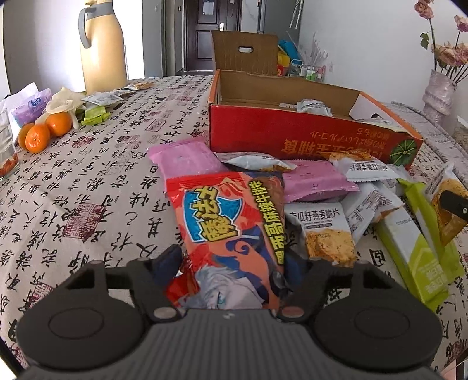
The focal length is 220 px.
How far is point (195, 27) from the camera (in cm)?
348.9
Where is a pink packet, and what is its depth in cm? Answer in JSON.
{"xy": [314, 180], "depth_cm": 18.9}
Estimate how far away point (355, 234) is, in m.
0.167
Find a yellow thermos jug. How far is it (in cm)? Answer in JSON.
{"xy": [103, 54], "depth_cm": 44.0}
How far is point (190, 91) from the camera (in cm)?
49.3
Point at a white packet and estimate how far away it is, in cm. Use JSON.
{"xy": [256, 161], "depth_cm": 21.0}
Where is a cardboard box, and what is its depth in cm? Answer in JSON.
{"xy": [247, 119], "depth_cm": 22.9}
